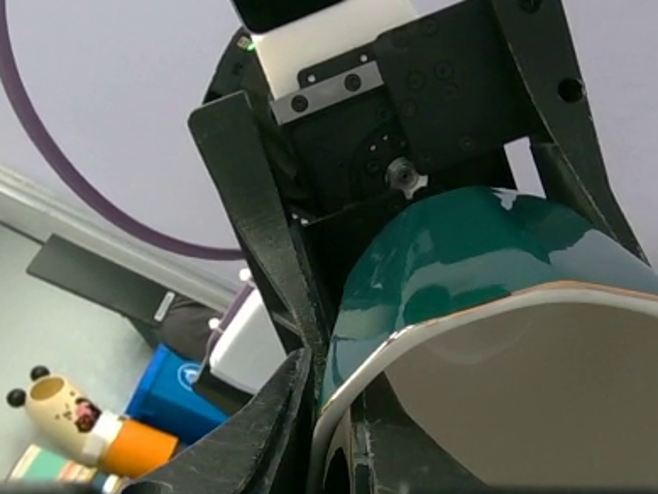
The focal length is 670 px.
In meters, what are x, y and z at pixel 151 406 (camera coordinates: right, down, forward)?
(-0.736, 0.664, 2.756)

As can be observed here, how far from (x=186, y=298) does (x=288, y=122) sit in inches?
29.79

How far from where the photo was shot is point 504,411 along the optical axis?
6.95 inches

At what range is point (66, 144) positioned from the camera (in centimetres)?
79.9

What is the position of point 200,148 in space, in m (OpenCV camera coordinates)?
(-0.041, -0.032, 0.218)

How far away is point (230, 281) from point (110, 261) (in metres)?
0.191

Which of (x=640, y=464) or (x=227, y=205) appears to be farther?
(x=227, y=205)

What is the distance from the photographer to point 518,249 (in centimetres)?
12.7

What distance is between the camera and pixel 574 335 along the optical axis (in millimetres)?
171

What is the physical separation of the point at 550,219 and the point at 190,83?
24.71 inches

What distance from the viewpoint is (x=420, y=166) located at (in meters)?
0.232

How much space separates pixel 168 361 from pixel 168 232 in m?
2.093

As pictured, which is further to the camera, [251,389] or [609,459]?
[251,389]

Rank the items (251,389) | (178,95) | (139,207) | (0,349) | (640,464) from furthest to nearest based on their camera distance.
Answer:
(0,349), (139,207), (178,95), (251,389), (640,464)

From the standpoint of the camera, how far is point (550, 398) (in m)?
0.172

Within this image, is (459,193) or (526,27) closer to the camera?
(459,193)

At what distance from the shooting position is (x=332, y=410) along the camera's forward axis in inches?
4.29

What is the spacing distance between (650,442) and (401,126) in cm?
13.8

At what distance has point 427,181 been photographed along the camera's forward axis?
24.1cm

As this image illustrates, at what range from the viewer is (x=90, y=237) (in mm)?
862

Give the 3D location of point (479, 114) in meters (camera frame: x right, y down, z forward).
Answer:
(0.052, -0.045, 0.228)

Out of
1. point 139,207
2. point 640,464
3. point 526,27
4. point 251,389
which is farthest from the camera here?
point 139,207

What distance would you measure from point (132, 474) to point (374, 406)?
9.076 feet
